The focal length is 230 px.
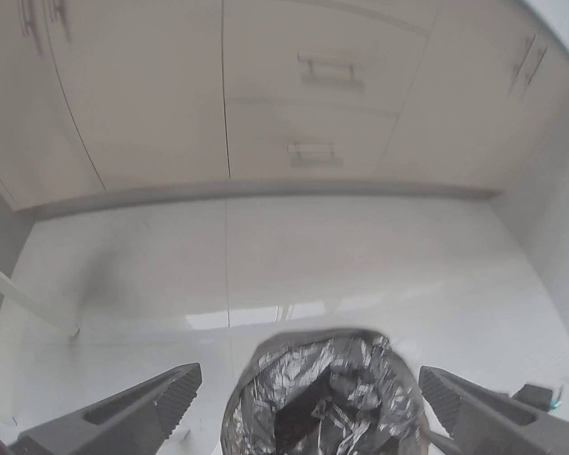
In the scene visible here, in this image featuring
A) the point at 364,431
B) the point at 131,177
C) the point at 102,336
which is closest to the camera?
the point at 364,431

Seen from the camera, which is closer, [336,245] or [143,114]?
[143,114]

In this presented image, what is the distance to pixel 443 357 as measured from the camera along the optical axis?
461 millimetres

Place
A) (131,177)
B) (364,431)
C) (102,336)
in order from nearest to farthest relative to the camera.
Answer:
(364,431) → (102,336) → (131,177)

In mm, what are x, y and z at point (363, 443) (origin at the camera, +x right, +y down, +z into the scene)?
(85, 241, 186)

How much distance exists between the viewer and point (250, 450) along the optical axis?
169mm

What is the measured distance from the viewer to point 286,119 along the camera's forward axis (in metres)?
0.551

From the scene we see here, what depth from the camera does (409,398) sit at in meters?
0.197

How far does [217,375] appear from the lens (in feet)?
1.389

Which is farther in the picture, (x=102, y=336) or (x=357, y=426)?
(x=102, y=336)

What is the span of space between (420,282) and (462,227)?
409mm

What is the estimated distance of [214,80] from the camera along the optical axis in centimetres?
45.6

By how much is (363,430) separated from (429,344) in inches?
16.26

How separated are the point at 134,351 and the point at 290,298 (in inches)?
15.42

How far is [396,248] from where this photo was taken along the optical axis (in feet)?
2.267

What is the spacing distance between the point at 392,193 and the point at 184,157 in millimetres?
747

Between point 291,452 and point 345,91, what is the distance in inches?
26.77

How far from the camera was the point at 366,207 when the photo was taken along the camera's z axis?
31.76 inches

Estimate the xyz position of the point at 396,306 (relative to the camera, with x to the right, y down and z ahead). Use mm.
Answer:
(301, 208, 557)

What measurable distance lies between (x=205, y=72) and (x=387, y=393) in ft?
2.056

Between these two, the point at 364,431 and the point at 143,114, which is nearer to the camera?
the point at 364,431

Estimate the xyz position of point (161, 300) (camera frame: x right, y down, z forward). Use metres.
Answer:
(-0.308, 0.173, 0.526)

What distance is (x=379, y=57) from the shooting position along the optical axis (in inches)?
17.47
